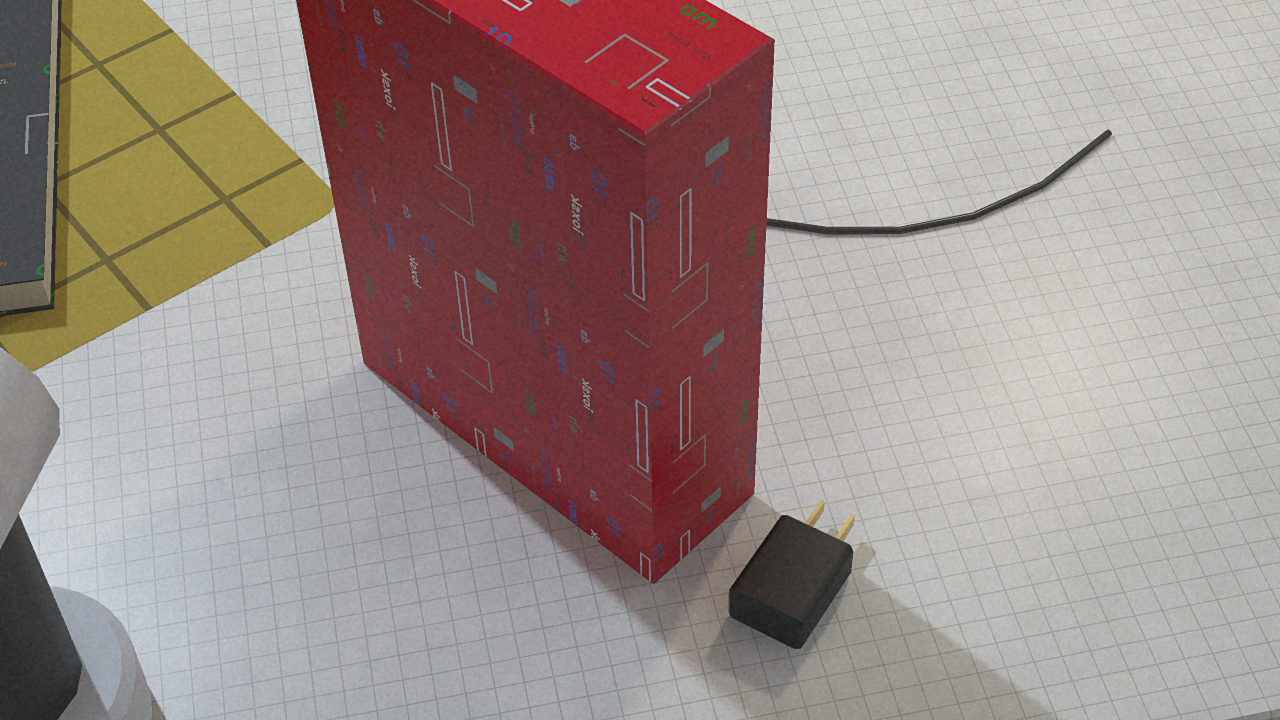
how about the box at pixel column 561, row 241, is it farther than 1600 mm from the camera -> No.
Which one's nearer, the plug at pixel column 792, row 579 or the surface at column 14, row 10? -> The plug at pixel column 792, row 579.
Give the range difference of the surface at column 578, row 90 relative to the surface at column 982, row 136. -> -314 mm.
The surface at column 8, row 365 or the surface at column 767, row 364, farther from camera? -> The surface at column 767, row 364.
